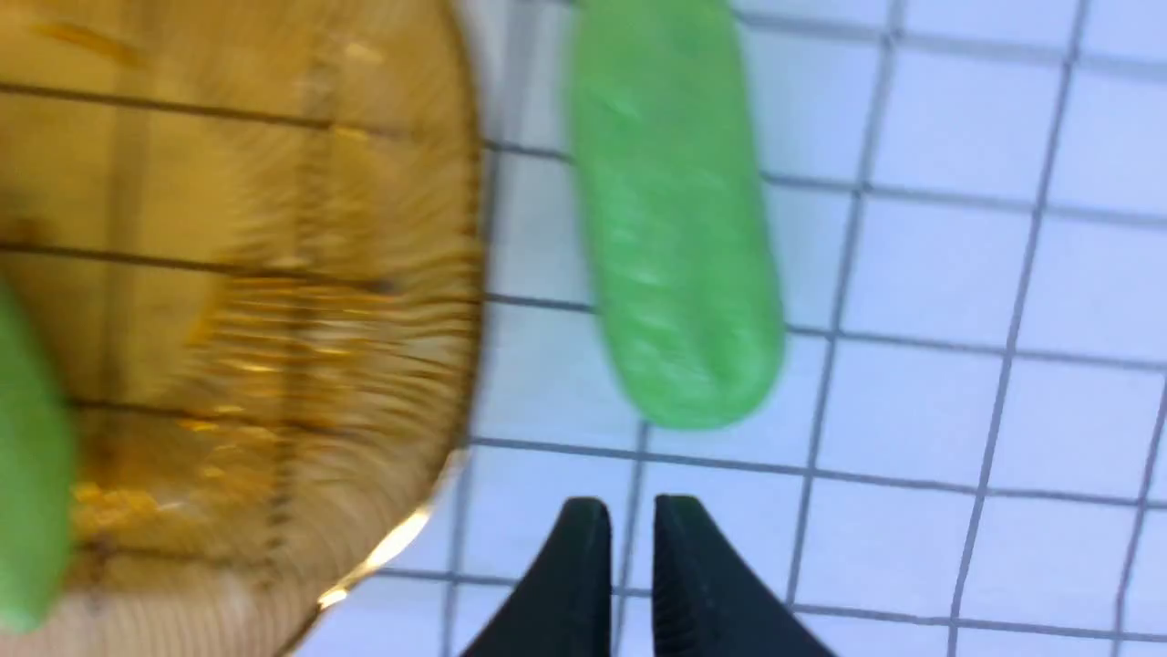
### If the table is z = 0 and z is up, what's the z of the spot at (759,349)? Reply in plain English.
Its height is 0.023 meters.

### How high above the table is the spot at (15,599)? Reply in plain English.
It's 0.026 meters up.

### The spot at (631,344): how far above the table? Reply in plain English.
Its height is 0.022 meters.

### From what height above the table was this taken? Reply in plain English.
It's 0.221 meters up.

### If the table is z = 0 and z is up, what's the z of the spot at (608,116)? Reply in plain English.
Its height is 0.019 meters.

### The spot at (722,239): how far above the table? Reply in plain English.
It's 0.023 meters up.

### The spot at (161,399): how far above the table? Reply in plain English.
It's 0.000 meters up.

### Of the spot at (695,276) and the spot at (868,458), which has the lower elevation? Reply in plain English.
It's the spot at (868,458).

